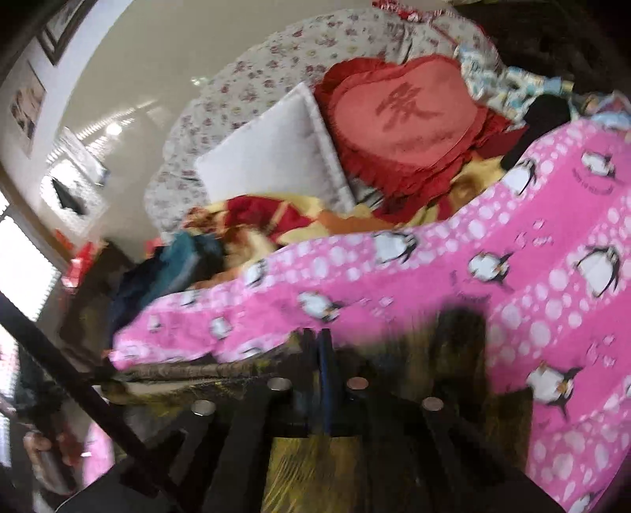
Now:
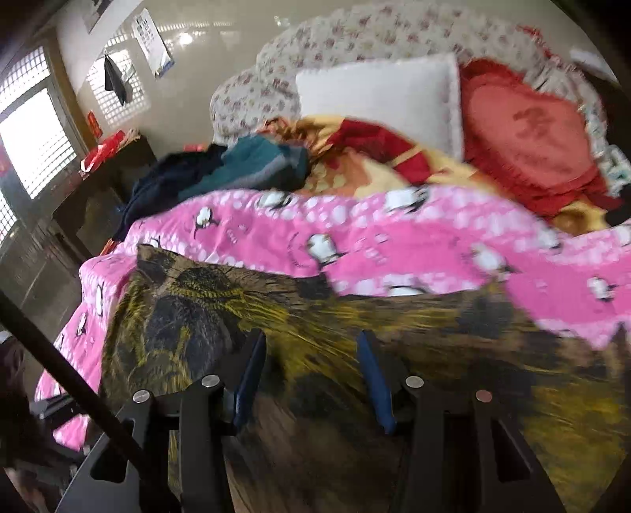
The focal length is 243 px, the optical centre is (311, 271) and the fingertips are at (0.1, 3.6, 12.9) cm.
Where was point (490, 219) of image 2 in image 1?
[314, 266]
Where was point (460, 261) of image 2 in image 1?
[292, 314]
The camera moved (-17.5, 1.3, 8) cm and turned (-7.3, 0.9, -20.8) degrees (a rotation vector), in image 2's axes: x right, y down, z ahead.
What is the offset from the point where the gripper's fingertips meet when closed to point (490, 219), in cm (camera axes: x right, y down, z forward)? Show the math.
In image 1: (314, 266)
Lens distortion: too large to triangulate
Depth ≈ 19.5 cm
Right of the camera ≈ 18.4 cm
Down from the camera ≈ -5.3 cm
From the fingertips = (right, down, depth) - fingertips = (18.4, -5.3, 19.5) - (0.1, 3.6, 12.9) = (18.3, -8.9, 6.6) cm
Would closing now pinch that exact spot? no
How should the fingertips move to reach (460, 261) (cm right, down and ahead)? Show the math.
In image 1: (292, 314)
Lens distortion: too large to triangulate
Depth ≈ 19.0 cm
Right of the camera ≈ 13.5 cm
Down from the camera ≈ -1.0 cm
From the fingertips = (right, down, depth) - fingertips = (13.5, -1.0, 19.0) - (0.1, 3.6, 12.9) = (13.4, -4.6, 6.1) cm
Would closing now pinch that exact spot? no
